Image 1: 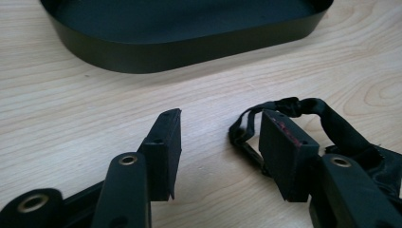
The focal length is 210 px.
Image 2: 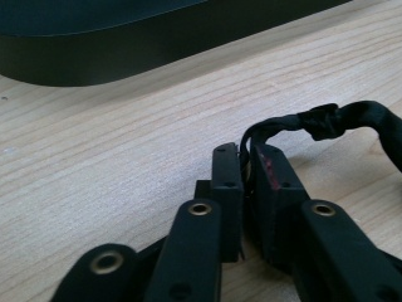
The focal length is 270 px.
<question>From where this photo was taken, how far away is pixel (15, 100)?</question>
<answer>136 mm</answer>
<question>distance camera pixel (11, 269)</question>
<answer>100 mm</answer>
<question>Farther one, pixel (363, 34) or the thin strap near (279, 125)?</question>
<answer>pixel (363, 34)</answer>
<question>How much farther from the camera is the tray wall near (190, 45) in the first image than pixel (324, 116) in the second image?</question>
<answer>68 mm</answer>
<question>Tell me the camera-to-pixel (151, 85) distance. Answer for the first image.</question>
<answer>162 mm</answer>
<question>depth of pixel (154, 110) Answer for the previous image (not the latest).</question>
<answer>150 mm</answer>
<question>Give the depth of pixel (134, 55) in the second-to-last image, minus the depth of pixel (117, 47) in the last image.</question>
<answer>26 mm</answer>
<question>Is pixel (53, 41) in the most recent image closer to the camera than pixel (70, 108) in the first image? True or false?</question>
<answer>true</answer>
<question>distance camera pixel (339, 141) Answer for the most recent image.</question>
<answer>121 mm</answer>
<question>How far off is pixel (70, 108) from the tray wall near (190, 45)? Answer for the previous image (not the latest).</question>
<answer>96 mm</answer>
